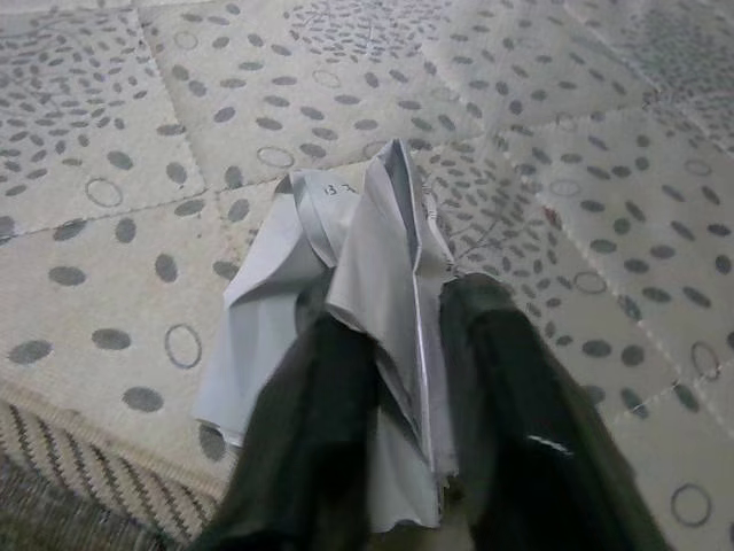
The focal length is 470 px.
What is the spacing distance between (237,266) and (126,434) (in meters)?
0.05

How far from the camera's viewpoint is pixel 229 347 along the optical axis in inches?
4.11

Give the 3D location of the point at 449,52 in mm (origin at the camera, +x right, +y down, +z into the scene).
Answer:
(34, -91, 194)

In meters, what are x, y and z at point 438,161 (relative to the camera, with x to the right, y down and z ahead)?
(0.024, -0.037, 0.158)

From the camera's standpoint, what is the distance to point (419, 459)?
0.08 meters

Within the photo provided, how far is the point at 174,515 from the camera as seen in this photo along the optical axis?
0.296ft

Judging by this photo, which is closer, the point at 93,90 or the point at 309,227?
the point at 309,227

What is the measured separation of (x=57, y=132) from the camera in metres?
0.14

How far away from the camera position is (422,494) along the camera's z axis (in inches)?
2.98

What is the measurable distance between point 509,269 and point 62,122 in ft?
0.47

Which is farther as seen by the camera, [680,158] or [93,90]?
[680,158]

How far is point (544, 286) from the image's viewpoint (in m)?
0.14

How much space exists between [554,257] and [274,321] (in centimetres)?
8.8

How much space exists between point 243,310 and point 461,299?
0.164ft

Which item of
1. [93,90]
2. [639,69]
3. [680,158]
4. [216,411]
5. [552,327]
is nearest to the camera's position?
[216,411]

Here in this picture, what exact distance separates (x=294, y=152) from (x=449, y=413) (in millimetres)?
100

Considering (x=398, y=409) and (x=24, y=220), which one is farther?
(x=24, y=220)

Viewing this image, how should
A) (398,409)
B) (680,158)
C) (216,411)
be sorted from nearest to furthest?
(398,409)
(216,411)
(680,158)

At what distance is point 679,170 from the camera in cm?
17.9

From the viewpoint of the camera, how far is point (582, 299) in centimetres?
13.6

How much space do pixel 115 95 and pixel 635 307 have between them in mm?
176

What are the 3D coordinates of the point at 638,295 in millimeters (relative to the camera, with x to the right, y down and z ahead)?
(82, 7, 141)

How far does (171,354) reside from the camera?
0.350 ft
